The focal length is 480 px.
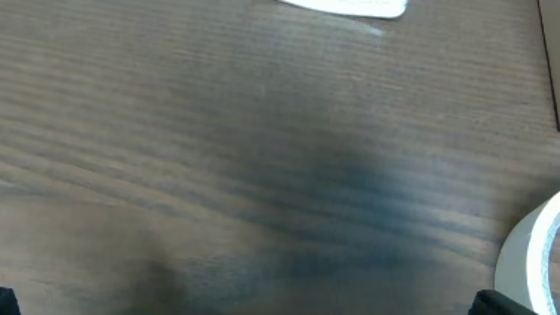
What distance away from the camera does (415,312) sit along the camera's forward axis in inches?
7.04

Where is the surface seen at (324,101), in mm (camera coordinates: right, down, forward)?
(19, -25, 217)

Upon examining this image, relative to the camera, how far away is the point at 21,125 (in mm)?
202

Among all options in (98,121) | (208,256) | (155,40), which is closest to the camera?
(208,256)

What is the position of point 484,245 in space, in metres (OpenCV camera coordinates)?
(0.078, 0.034, 0.192)

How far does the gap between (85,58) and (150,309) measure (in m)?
0.12

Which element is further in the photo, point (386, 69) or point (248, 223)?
point (386, 69)

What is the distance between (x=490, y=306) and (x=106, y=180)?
0.496 feet

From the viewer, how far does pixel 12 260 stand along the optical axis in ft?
0.58

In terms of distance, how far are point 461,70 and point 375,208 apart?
8.3 cm

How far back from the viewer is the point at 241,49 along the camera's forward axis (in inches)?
8.97

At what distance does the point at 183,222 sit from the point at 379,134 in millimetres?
91

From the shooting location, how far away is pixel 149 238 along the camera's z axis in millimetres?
184

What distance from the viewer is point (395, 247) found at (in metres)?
0.19

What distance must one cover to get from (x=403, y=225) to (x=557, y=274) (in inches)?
2.28

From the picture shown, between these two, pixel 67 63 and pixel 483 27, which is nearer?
pixel 67 63

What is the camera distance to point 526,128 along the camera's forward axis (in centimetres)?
21.7

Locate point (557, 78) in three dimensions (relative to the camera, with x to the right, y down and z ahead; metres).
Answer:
(0.123, -0.036, 0.224)

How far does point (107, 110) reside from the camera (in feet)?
0.68

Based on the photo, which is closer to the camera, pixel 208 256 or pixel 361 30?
pixel 208 256

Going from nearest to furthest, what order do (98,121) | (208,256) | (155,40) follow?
(208,256) < (98,121) < (155,40)

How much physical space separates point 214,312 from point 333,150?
81mm

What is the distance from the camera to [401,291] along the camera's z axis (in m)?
0.18
